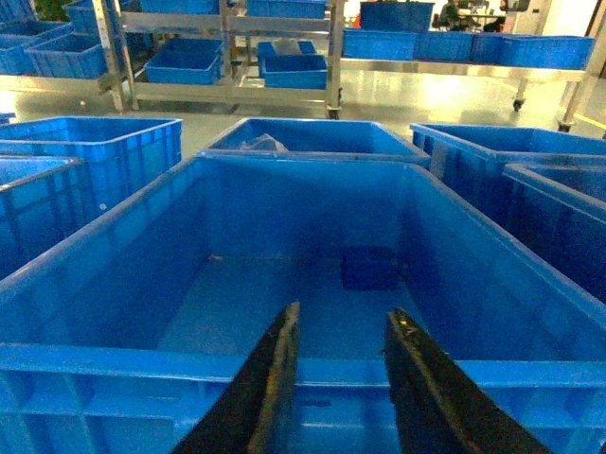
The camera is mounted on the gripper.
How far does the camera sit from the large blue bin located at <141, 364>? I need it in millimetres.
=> 152 millimetres.
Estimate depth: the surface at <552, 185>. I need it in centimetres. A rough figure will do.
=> 44 centimetres.
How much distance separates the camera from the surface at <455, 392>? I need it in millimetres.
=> 70 millimetres.
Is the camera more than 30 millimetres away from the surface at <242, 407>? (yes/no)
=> Yes.
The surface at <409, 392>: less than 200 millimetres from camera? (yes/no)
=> Yes.
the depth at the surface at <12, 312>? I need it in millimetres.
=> 201 millimetres.
